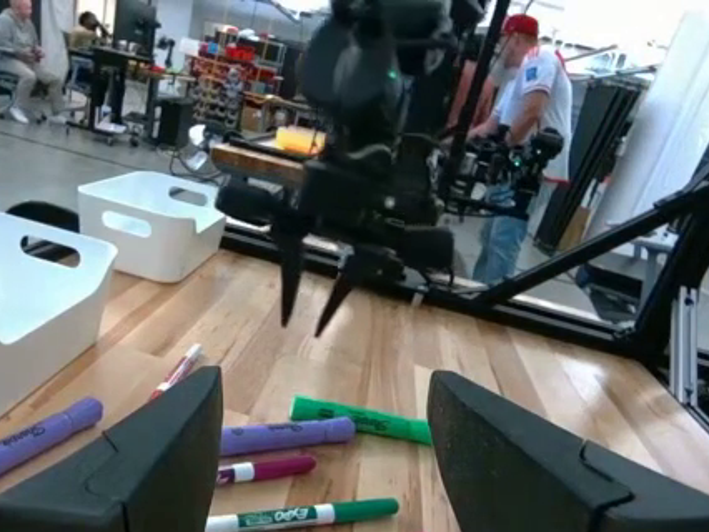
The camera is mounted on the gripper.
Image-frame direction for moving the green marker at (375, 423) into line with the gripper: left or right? left
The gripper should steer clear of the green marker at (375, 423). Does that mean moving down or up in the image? up
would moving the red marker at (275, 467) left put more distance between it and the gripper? yes
